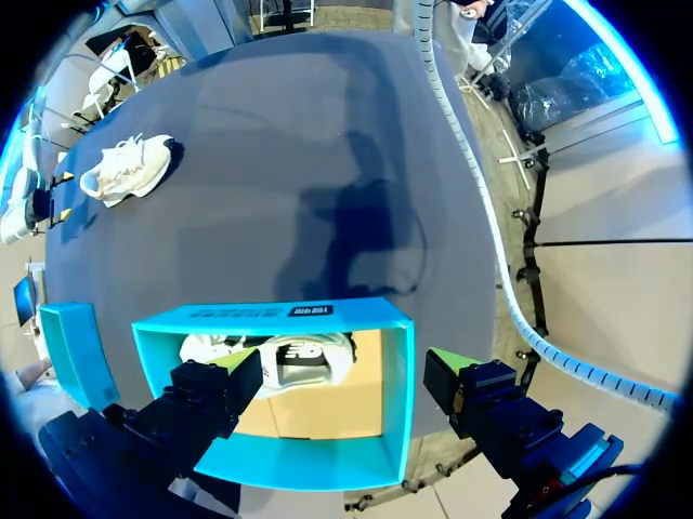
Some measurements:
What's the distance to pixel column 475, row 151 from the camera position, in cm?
36.9 cm
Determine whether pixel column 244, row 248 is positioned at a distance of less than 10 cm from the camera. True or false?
false
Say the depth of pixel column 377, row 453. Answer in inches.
12.3 in
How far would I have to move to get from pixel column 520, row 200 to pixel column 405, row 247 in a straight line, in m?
1.481 m
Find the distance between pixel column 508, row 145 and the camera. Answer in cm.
120.4 cm
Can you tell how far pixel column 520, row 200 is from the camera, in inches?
47.9 in
